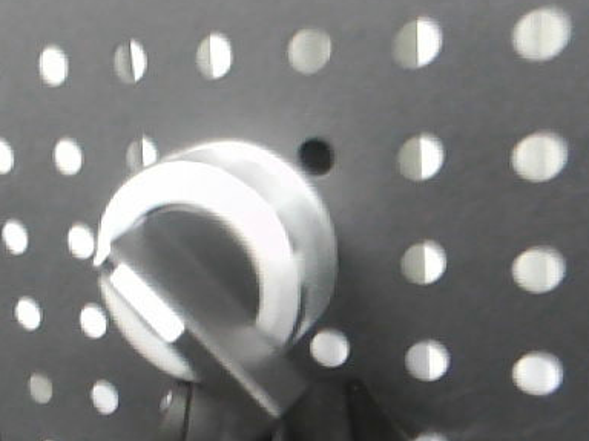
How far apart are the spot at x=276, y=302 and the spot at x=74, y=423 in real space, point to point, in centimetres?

6.5 cm or so.

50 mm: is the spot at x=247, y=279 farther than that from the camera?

yes

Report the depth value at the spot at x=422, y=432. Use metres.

Roughly 0.130 m from the viewpoint.

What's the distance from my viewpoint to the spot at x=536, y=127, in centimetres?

11.0 cm.

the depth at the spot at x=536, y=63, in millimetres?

109 mm.

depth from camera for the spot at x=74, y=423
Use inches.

Its depth is about 5.9 in.

